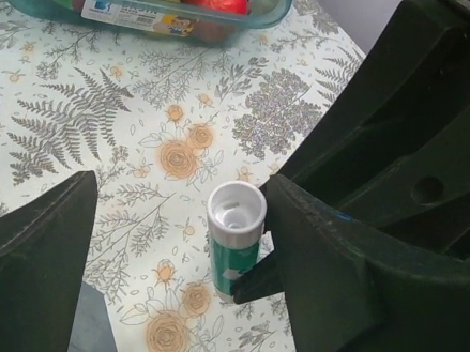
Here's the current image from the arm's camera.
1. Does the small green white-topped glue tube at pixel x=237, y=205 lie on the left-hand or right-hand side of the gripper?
right
